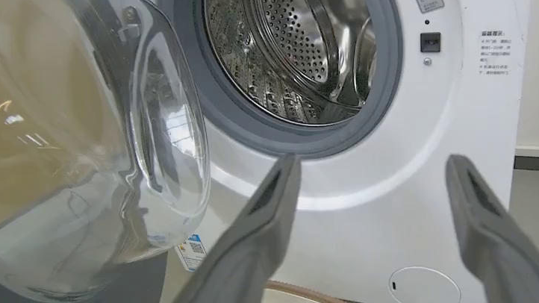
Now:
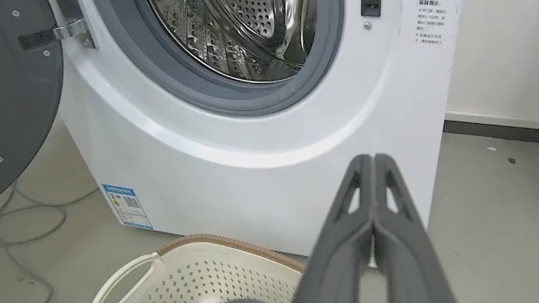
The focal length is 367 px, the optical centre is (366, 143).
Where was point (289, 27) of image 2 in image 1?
[342, 71]
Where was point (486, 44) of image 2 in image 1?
out of view
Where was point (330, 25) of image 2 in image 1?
[389, 63]
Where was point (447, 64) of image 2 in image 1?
[515, 94]
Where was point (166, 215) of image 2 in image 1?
hidden
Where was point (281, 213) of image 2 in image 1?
[343, 257]
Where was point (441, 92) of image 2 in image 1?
[510, 123]
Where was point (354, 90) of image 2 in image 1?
[416, 127]
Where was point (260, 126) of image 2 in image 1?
[320, 168]
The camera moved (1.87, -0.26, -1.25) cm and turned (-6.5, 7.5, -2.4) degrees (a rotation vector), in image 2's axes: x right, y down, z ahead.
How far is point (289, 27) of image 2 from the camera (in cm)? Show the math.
Same point in image 1: (342, 71)
Lens distortion: small
With the camera's turn undone = (342, 71) rotated by (6.5, -7.5, 2.4) degrees = (296, 23)
Parallax in x = 296 - 289 = 7 px, too small to triangulate
Depth by eye ≈ 83.9 cm
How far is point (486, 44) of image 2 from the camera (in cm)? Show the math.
Same point in image 1: out of view, so can't triangulate
Depth by eye ≈ 89.2 cm
